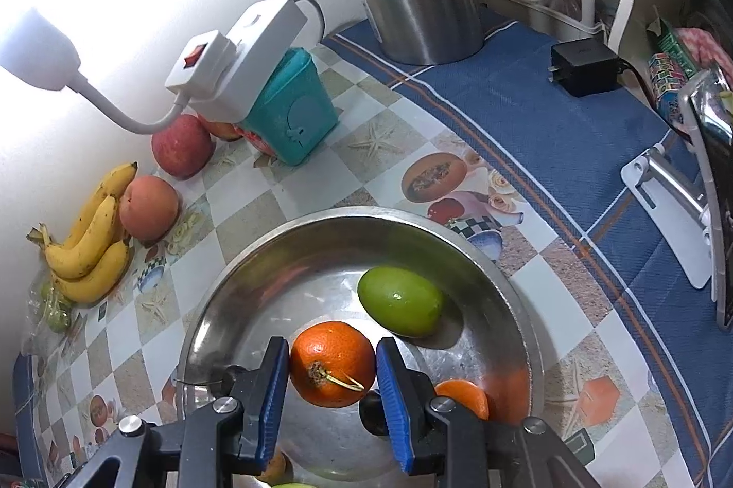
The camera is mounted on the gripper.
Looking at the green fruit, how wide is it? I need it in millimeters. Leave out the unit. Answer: 35
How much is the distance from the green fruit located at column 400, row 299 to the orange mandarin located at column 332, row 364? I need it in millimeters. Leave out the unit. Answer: 69
